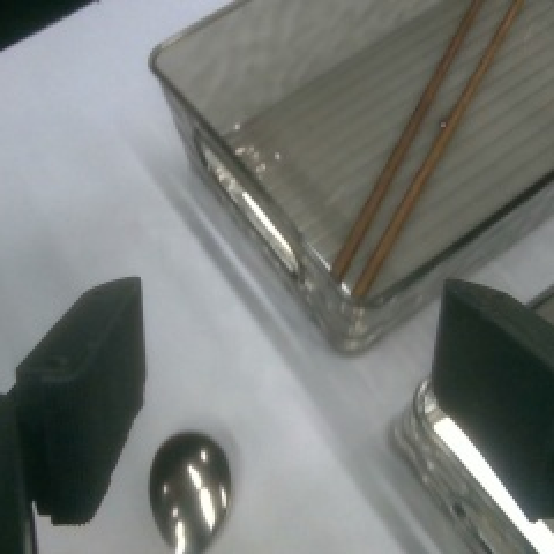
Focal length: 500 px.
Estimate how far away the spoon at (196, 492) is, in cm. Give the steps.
Real span ≈ 3.3 cm
Edge pixels: (151, 492), (229, 492)
Apparent span = 229 − 151 = 78 px
Depth = focal length × real span / apparent span = 500 × 3.3 / 78 = 21.2 cm
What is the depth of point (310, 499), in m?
0.22
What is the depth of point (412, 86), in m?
0.29
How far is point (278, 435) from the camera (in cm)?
22.9
